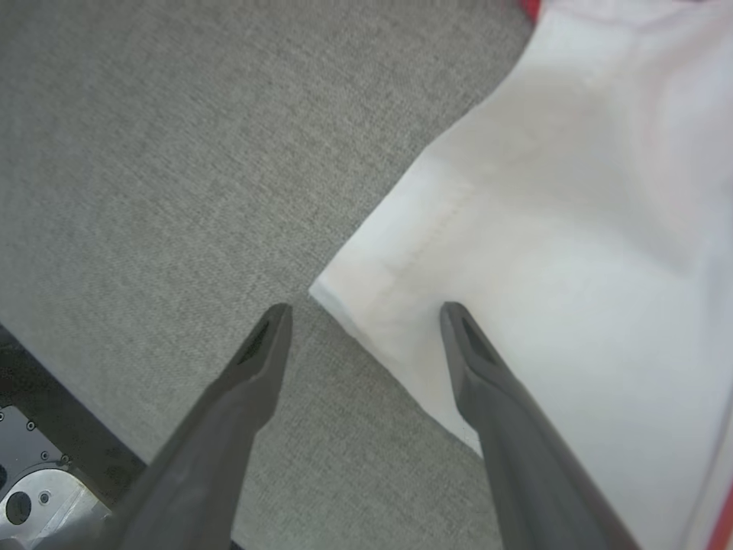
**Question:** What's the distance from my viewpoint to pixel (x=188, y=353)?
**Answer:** 11.2 centimeters

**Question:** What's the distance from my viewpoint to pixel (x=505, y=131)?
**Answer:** 9.3 centimeters

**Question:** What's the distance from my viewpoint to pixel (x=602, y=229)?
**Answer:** 9.3 centimeters

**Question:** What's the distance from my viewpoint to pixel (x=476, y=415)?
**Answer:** 7.6 centimeters

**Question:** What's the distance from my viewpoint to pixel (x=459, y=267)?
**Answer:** 9.9 centimeters

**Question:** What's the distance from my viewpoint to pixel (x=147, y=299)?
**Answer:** 11.3 centimeters

